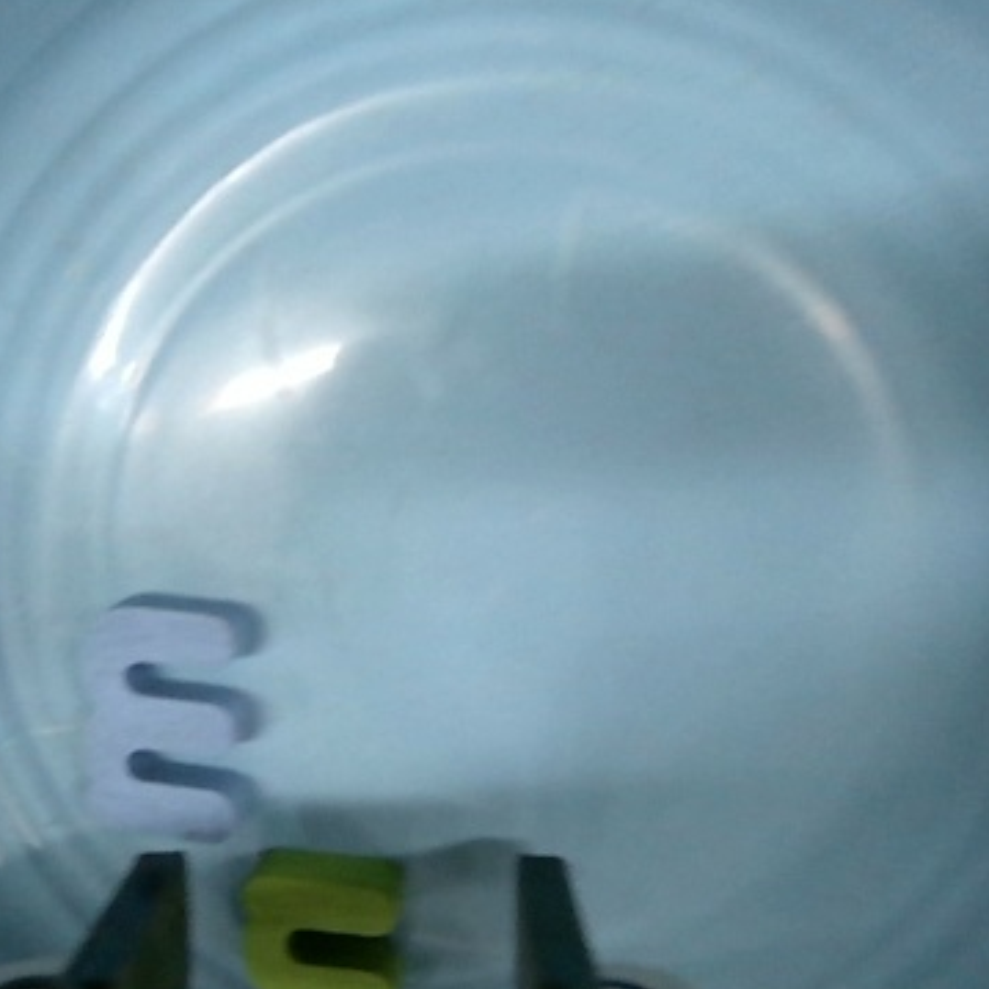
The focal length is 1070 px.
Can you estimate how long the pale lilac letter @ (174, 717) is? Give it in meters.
Maybe 0.037 meters.
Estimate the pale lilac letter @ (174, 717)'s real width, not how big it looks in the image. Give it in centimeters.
roughly 2.6 centimeters
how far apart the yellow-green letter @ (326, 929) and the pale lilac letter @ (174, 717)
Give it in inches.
Looks like 1.6 inches.
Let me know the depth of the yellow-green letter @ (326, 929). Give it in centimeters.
It's roughly 16.7 centimeters from the lens.
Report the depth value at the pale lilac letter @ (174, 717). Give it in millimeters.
Its depth is about 159 millimeters.
